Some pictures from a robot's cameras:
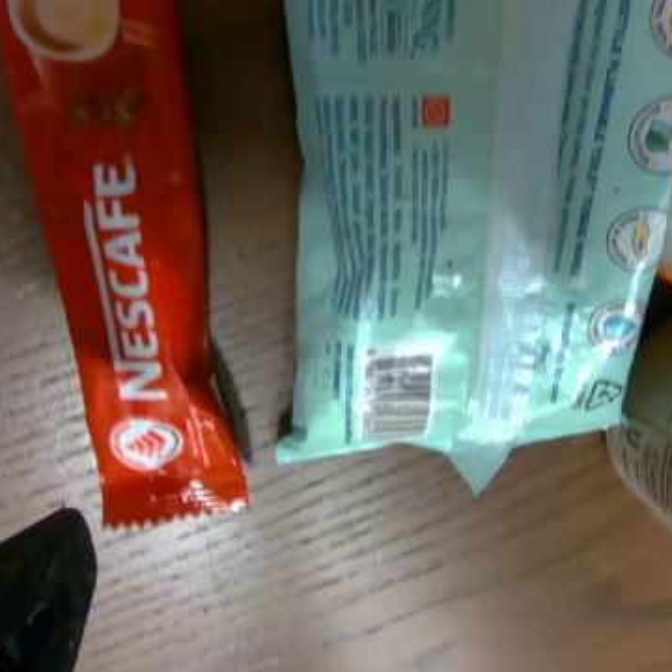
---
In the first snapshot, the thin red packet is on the left.
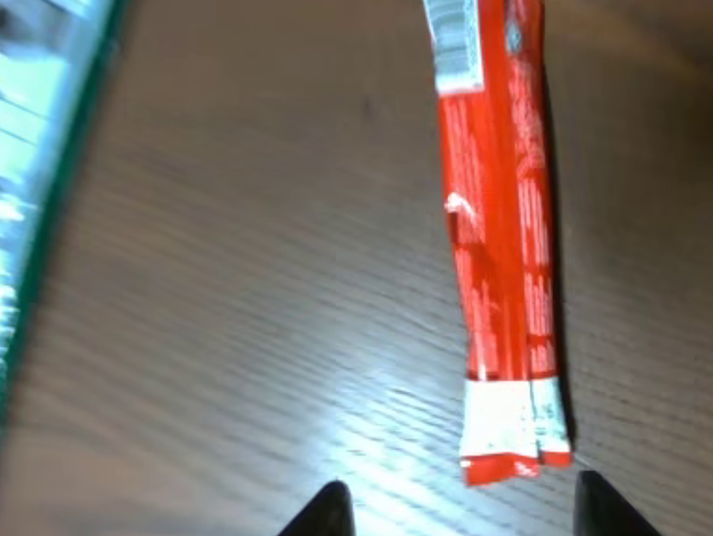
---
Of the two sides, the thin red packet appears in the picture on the right.
